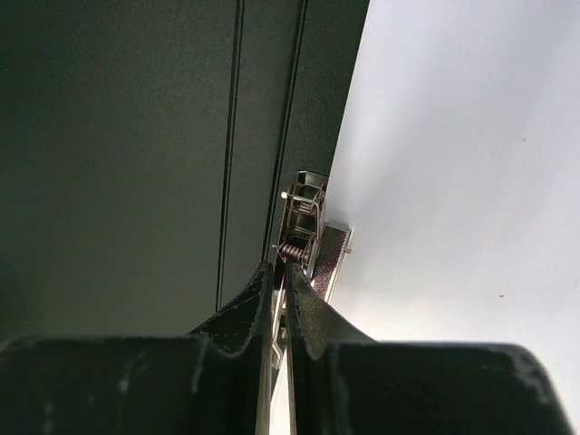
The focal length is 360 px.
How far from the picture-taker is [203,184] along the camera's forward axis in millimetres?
193

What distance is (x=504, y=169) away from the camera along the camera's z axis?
0.17 metres

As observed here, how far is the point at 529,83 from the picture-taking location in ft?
0.49

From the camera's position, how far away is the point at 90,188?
0.20 meters

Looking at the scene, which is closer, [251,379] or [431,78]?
[251,379]

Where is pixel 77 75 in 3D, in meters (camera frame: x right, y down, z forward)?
(-0.102, -0.070, 0.169)

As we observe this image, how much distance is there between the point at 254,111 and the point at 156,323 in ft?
0.55

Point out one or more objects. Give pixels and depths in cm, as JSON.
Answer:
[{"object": "metal clip", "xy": [304, 213], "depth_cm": 18.2}]

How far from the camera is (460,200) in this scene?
0.605 ft

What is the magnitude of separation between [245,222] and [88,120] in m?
0.10

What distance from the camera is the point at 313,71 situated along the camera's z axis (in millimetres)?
156

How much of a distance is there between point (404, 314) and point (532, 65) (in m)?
0.15

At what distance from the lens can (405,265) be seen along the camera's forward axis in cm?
20.7

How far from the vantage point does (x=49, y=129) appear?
0.604 ft

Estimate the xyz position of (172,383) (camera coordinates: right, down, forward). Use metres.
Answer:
(-0.010, 0.014, 0.031)

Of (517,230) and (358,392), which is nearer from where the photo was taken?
(358,392)

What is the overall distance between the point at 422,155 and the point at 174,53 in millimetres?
126

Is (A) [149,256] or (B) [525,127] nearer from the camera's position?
(B) [525,127]
